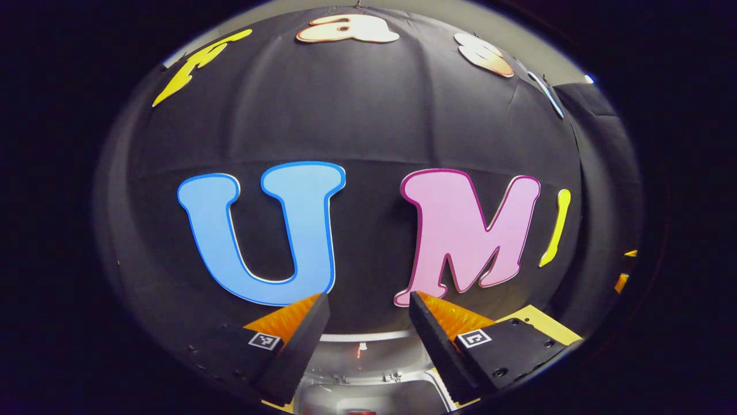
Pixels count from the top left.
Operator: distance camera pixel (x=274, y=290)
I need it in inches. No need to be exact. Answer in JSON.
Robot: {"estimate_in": 12}
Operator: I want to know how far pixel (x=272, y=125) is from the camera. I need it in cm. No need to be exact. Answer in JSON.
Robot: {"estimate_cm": 23}
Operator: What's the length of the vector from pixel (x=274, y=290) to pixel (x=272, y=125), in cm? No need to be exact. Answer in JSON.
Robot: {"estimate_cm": 33}
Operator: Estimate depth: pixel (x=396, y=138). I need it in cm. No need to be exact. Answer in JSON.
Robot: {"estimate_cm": 25}
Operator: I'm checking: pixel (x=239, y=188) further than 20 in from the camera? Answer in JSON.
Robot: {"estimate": false}
